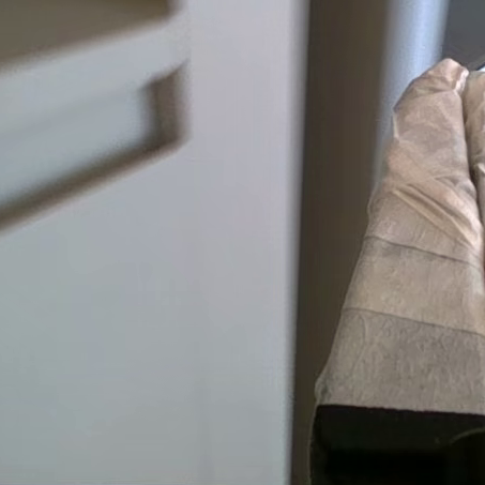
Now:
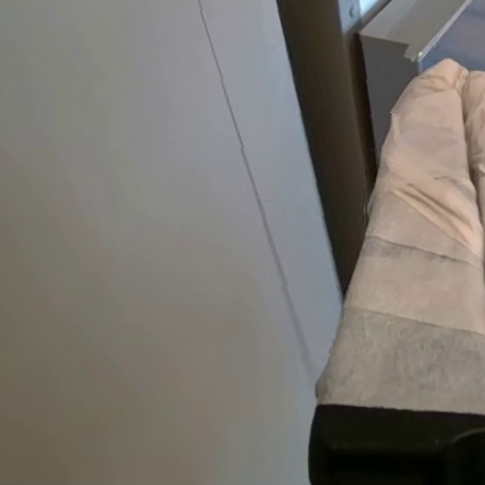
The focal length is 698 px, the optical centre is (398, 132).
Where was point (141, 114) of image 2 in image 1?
out of view
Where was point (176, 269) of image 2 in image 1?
out of view
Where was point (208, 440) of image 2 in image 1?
out of view
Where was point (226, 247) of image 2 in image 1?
out of view
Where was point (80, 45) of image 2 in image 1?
out of view
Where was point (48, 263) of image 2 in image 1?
out of view
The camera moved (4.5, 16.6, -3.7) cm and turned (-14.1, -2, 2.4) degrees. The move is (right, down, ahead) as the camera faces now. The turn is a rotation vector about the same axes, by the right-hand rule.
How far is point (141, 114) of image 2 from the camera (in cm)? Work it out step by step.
Same point in image 1: out of view, so can't triangulate
Depth ~ 39.5 cm
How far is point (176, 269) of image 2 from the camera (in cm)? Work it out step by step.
Same point in image 1: out of view, so can't triangulate
Depth ~ 46.1 cm
